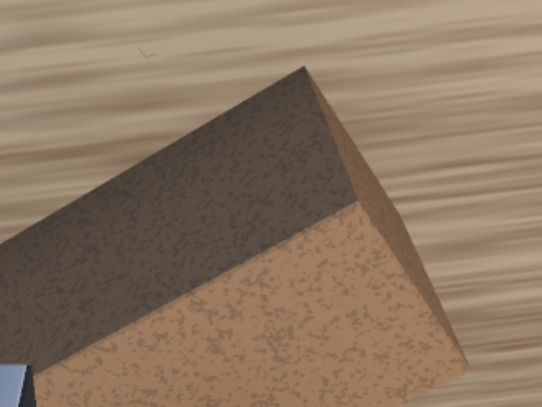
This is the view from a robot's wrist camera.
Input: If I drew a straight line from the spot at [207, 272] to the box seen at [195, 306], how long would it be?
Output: 0.4 inches
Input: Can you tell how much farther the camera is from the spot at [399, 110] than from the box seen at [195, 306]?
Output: 2.6 inches
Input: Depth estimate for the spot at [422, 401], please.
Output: 14.9 inches
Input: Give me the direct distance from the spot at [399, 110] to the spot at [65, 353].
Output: 5.2 inches
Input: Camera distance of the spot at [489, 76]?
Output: 11.7 inches
